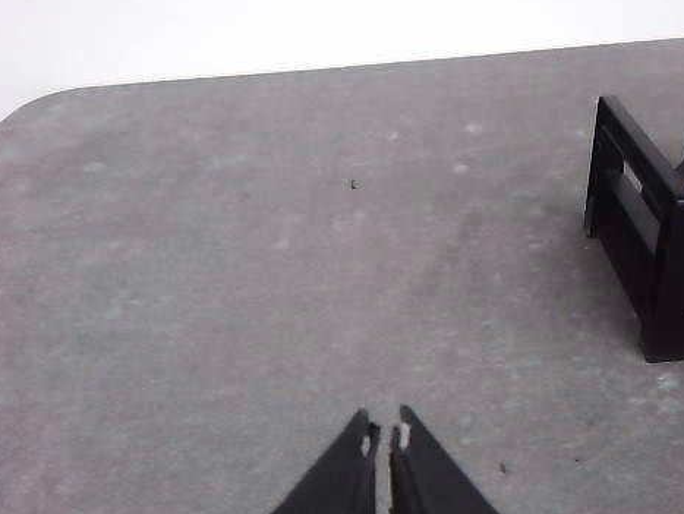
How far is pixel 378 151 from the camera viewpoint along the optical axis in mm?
515

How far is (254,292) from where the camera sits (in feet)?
1.212

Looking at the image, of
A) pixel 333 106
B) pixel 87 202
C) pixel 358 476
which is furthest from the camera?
pixel 333 106

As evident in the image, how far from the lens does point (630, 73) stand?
0.595m

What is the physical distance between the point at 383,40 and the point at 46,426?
1.711 ft

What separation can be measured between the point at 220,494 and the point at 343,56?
542 mm

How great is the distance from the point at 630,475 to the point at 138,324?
0.248 meters

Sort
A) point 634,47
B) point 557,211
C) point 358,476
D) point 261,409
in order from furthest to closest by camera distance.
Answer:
point 634,47 > point 557,211 > point 261,409 > point 358,476

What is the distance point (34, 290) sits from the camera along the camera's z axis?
1.304 ft

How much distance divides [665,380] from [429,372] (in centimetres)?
10.0

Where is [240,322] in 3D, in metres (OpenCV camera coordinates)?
(-0.052, 0.034, 0.348)

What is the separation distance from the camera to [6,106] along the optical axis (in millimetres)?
756

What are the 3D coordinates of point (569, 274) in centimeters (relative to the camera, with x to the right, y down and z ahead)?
(12.1, 0.9, 34.7)

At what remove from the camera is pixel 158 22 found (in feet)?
2.297

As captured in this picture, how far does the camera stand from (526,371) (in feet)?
0.954

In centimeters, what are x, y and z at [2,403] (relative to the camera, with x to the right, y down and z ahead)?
(-15.5, 6.7, 31.6)

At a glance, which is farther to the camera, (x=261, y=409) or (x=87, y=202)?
(x=87, y=202)

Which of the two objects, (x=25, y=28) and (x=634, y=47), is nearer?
(x=634, y=47)

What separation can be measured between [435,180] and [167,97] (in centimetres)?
34.4

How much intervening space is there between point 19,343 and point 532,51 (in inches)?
21.84

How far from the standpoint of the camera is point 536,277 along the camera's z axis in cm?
35.0

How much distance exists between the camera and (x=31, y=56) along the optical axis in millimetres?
727
